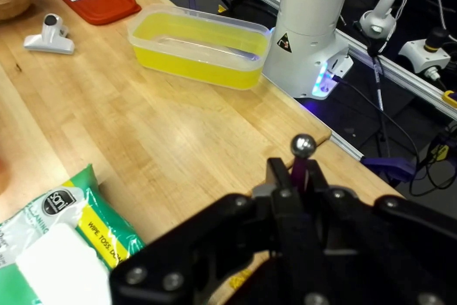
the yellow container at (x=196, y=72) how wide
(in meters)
Probably around 0.123 meters.
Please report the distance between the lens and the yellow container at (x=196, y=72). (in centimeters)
Estimated at 53.3 centimeters.
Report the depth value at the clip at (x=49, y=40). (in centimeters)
I'd estimate 56.8 centimeters.
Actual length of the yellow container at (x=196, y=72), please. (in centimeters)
I'd say 23.2 centimeters.
